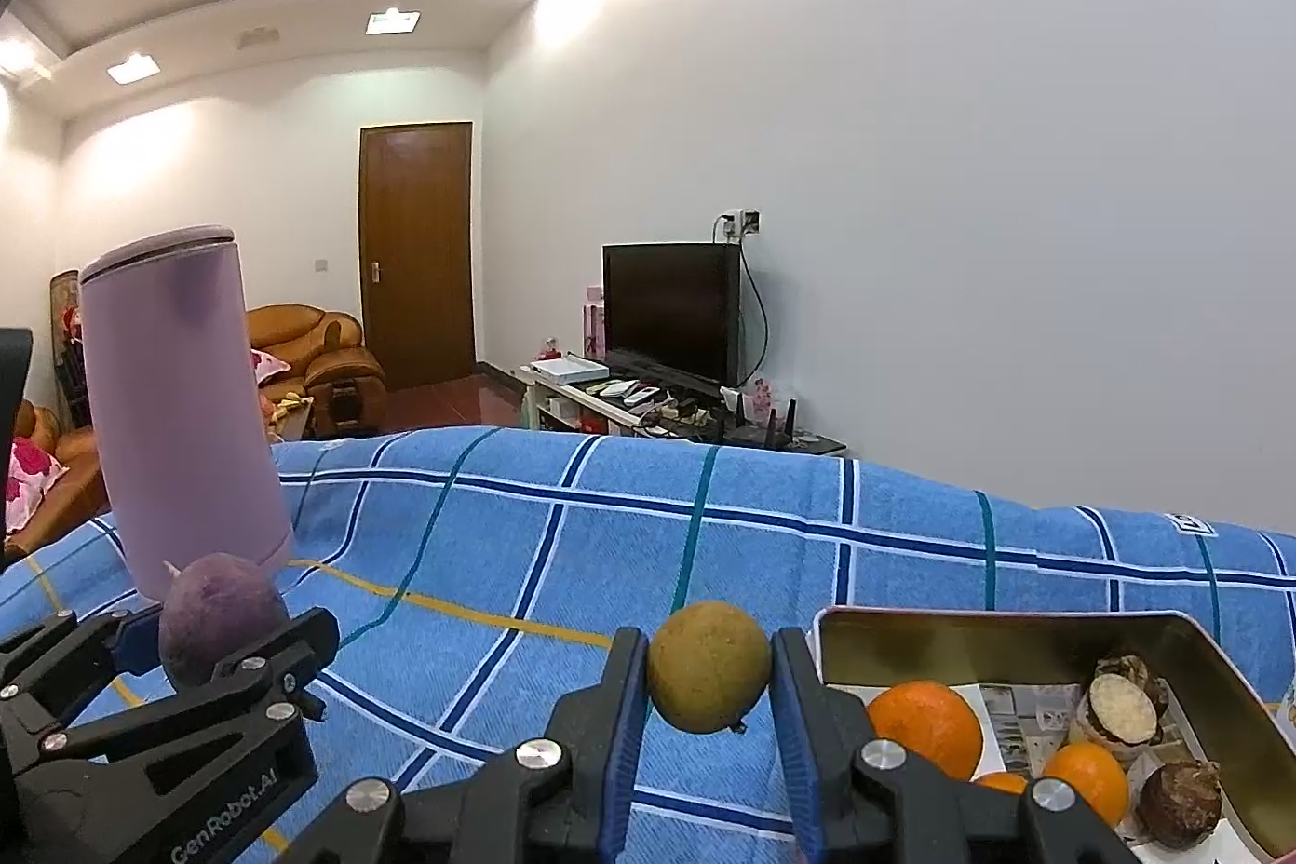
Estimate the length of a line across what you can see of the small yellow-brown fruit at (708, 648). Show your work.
Physical size ≈ 2.7 cm
Endpoints: (708, 601), (708, 733)
Size in the image = 733 - 601 = 132 px
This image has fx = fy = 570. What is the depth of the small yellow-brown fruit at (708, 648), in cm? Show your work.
Depth = focal length * physical size / size in the image = 570 * 2.7 / 132 = 11.7 cm
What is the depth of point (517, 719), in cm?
21.8
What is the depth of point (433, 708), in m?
0.217
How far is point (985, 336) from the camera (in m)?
1.171
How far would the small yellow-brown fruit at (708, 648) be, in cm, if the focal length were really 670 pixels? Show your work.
Depth = focal length * physical size / size in the image = 670 * 2.7 / 132 = 13.7 cm
